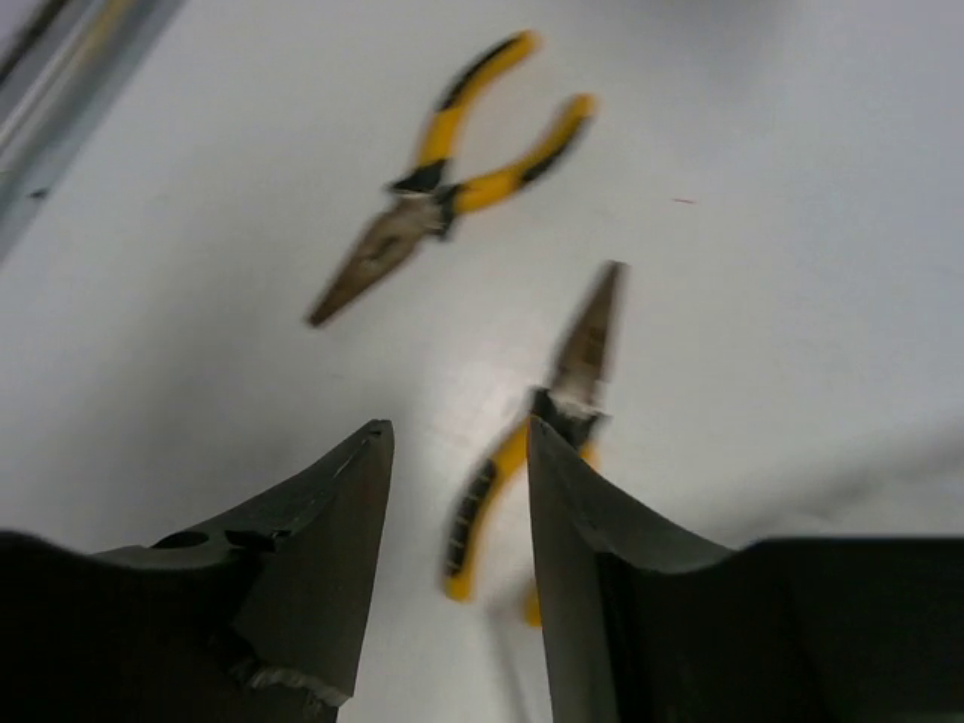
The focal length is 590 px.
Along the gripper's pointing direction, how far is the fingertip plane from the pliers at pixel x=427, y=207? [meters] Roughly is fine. 0.14m.
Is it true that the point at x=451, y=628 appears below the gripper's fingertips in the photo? Yes.
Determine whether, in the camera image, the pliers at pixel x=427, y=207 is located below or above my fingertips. Above.
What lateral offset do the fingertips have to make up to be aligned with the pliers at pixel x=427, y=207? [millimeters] Left by 19mm.
